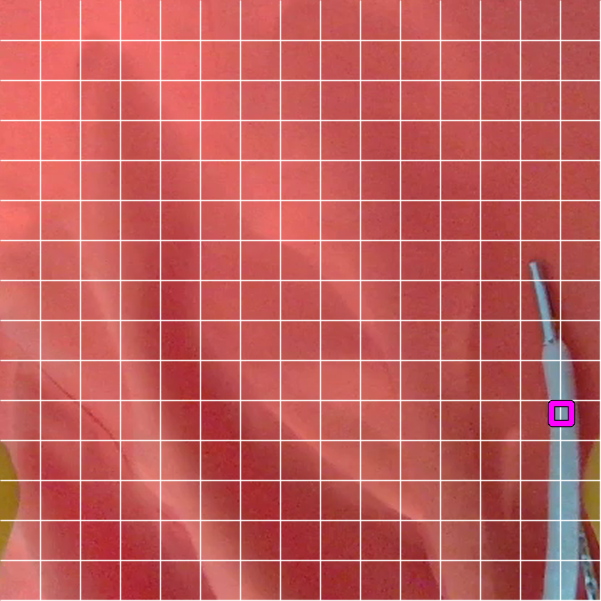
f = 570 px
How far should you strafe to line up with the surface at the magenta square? right: 5.7 cm
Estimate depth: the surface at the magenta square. 12.1 cm
